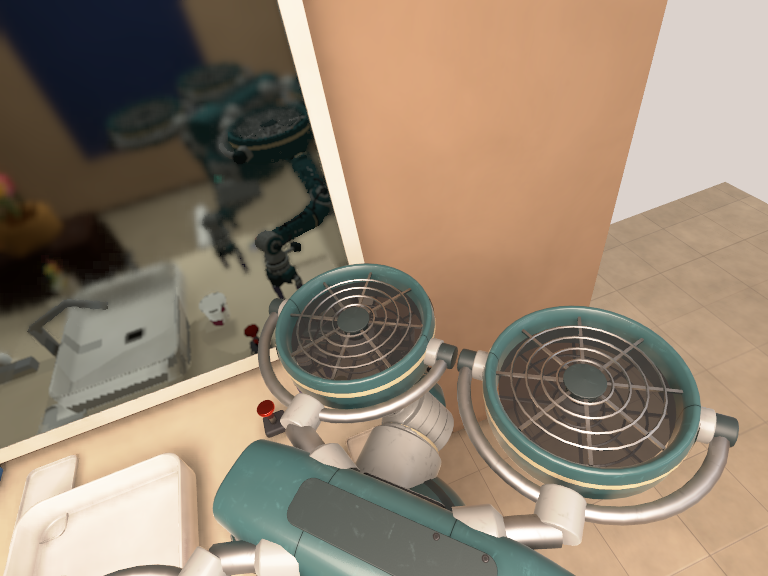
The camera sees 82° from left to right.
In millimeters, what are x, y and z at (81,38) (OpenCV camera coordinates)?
(-453, -374, 665)

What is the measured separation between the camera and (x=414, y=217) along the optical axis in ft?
3.912

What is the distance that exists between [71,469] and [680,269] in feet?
9.740

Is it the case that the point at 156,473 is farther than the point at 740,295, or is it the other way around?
the point at 740,295

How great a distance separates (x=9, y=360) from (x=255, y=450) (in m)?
0.794

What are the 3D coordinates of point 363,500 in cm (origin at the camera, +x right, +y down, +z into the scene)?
(-2.1, 21.9, 45.7)

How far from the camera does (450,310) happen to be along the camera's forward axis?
149.4 cm

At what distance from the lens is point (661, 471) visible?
0.452 metres

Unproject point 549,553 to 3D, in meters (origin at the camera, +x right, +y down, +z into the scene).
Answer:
(0.625, 1.002, 1.677)

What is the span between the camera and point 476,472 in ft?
6.330

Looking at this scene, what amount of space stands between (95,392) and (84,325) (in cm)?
22.5

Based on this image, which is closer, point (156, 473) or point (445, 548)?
point (445, 548)

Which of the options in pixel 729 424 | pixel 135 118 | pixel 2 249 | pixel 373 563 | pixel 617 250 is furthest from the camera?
pixel 617 250

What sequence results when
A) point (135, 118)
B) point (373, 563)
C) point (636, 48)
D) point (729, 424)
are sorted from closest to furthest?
point (373, 563) → point (729, 424) → point (135, 118) → point (636, 48)

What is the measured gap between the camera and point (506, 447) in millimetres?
527

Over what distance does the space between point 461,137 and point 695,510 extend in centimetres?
170.1

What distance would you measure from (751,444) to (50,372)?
2478 millimetres

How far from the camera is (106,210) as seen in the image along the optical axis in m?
0.834

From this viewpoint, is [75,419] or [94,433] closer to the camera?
[75,419]

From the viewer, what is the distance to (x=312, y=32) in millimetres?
833

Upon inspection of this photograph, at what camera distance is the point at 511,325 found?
599 mm

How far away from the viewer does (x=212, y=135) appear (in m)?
0.815

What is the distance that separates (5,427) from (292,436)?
966 mm
